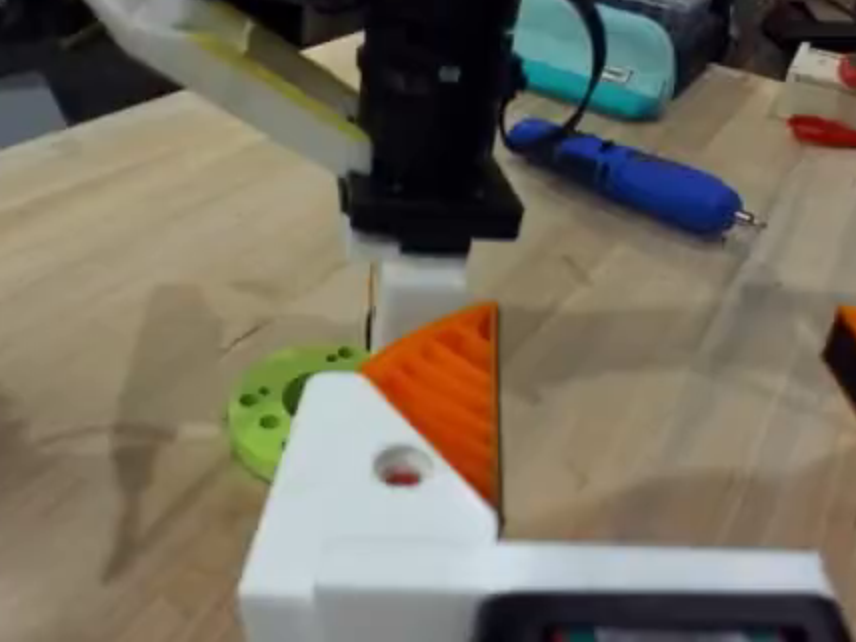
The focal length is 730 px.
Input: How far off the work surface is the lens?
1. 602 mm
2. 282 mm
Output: 2.
